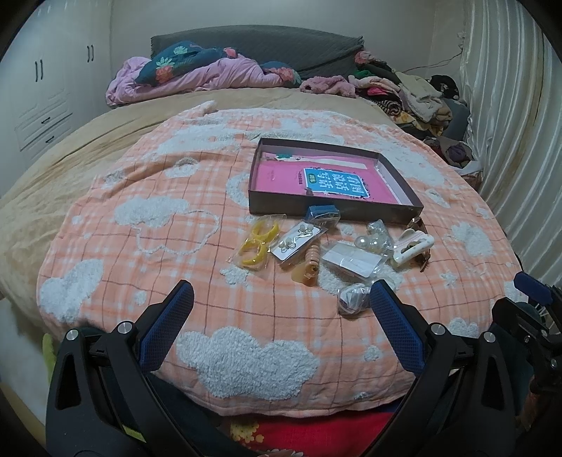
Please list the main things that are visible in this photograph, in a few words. Bed, patterned blanket, shallow dark box, small packaged items, clothes, curtain, wardrobe, black gripper
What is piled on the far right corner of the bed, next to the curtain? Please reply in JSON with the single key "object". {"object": "pile of clothes"}
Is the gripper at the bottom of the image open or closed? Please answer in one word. Open
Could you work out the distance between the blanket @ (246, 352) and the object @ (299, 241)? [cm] About 14.7 cm apart.
